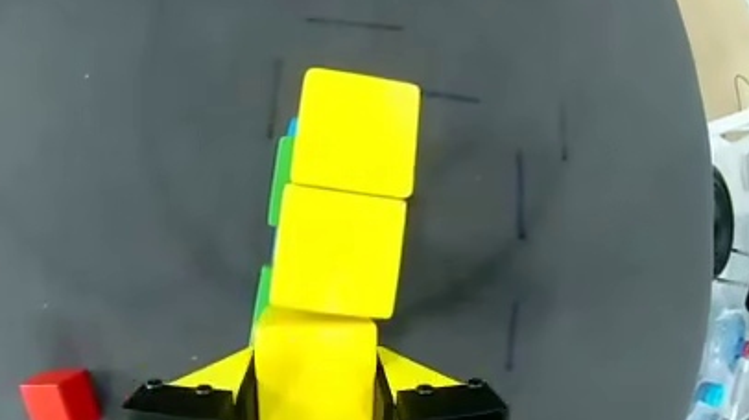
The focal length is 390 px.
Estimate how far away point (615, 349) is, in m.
0.182
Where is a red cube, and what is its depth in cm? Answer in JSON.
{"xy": [61, 398], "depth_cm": 13.8}
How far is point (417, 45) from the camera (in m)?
0.190
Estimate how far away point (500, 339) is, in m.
0.180
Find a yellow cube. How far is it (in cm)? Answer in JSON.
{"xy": [356, 118], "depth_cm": 9.6}
